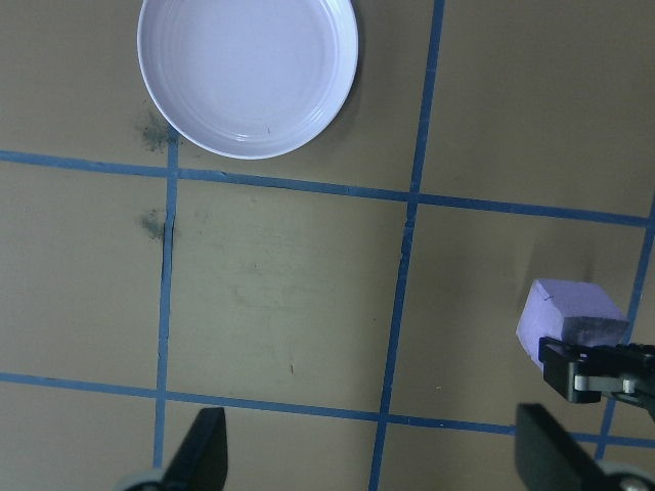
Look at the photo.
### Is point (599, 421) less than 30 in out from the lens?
yes

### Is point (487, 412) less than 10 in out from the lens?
no

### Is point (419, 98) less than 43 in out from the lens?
yes

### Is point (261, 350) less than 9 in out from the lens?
no

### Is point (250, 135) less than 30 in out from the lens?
yes

